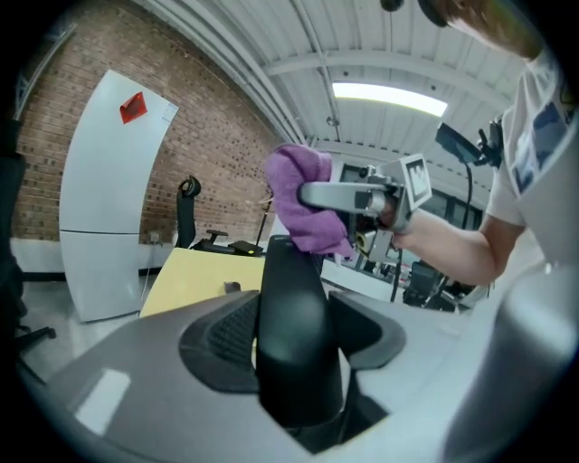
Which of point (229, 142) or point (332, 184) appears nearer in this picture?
point (332, 184)

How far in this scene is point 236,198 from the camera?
6.232 ft

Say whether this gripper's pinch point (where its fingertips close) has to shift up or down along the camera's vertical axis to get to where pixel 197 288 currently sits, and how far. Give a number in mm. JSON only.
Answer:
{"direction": "down", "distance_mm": 150}

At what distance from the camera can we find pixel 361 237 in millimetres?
178

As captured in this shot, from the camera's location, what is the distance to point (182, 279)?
15.02 inches

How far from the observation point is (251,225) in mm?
2414

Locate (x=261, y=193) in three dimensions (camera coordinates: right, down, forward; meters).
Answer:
(-0.536, -0.586, 2.372)

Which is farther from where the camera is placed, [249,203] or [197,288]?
[249,203]

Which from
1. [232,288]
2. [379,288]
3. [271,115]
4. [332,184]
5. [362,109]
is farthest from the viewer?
[379,288]

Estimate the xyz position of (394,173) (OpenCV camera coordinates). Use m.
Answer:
(0.126, -0.066, 0.139)

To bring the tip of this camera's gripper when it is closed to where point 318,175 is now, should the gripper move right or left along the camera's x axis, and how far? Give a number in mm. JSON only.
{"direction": "right", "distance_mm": 21}

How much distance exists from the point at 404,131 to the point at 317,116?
4.590ft

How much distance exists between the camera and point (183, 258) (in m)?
0.521

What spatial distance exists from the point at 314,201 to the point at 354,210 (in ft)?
0.146

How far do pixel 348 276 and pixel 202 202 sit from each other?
9.209 ft

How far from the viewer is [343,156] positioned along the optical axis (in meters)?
2.506

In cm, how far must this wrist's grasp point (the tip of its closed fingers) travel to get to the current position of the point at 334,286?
285.5

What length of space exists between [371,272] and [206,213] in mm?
3194

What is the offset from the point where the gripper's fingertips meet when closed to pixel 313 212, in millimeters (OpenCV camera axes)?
(16, -70, 38)

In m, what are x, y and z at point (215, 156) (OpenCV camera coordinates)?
(-0.898, -0.825, 1.391)

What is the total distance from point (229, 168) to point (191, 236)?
1035 millimetres

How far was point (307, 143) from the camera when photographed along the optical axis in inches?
92.31

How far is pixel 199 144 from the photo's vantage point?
1162 millimetres

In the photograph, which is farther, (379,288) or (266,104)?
(379,288)

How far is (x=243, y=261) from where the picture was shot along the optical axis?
2.405 ft

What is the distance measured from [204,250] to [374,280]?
2.974 m

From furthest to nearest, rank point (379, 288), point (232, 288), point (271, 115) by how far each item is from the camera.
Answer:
point (379, 288) → point (271, 115) → point (232, 288)
